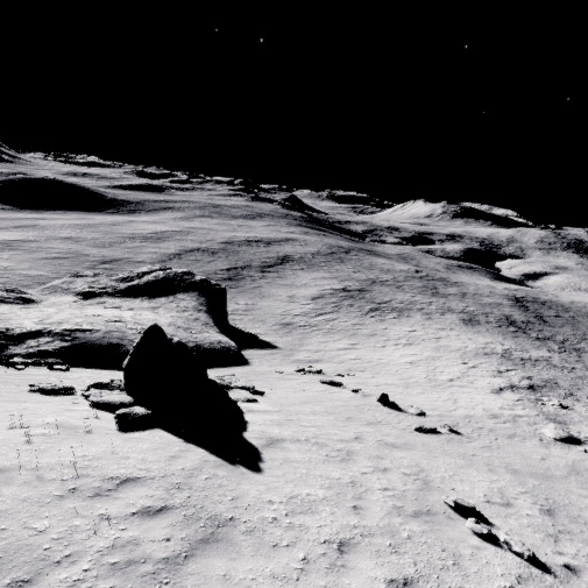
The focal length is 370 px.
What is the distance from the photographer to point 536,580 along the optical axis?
6.42 metres

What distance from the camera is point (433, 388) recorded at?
2278 centimetres

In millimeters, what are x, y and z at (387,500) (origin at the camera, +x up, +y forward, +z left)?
(-4640, 8321, -2102)

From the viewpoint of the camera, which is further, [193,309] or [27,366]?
[193,309]

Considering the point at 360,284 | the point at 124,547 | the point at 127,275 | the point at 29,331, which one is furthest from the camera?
the point at 360,284

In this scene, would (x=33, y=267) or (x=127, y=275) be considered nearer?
(x=127, y=275)

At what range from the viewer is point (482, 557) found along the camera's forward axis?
268 inches

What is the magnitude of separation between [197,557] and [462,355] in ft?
104

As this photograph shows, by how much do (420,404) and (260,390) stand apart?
26.6 feet

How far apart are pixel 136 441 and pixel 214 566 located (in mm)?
4450

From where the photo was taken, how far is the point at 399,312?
49.4 metres

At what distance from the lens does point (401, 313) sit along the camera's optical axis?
48.9m

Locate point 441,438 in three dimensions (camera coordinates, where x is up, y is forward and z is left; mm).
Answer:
(-5335, 13573, -5461)

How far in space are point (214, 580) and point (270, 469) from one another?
363 centimetres

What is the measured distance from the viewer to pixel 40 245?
68.0m

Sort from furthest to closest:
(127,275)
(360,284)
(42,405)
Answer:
1. (360,284)
2. (127,275)
3. (42,405)

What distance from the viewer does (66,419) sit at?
9734 millimetres

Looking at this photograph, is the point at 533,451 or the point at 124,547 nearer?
the point at 124,547

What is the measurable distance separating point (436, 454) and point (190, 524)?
854cm

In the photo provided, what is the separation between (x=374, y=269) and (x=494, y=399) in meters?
54.4

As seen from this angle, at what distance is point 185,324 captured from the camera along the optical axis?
30.1 m

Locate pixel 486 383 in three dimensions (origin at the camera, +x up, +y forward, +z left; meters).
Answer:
(-6.27, 25.52, -13.39)

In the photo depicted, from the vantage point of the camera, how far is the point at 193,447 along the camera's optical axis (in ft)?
29.8
